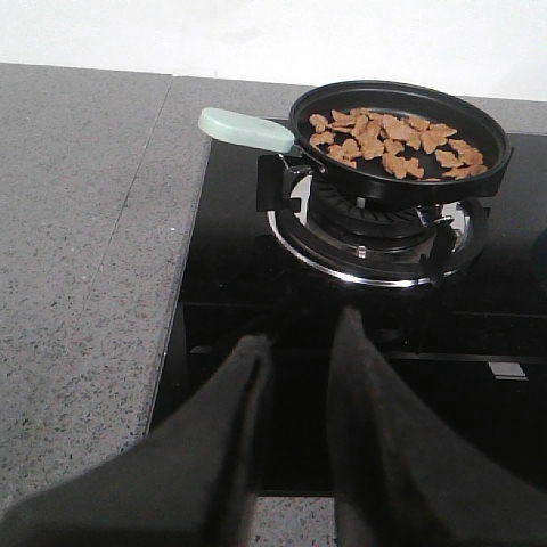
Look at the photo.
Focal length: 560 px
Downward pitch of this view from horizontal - 42 degrees
